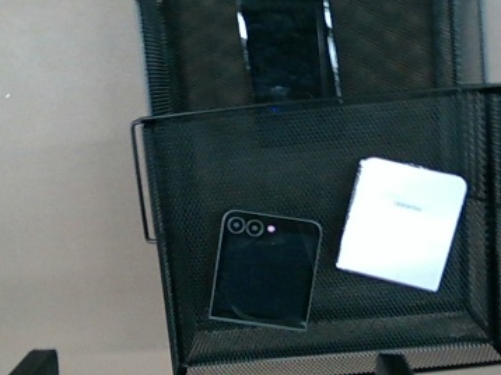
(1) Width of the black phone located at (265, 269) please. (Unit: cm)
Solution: ~6.9 centimeters
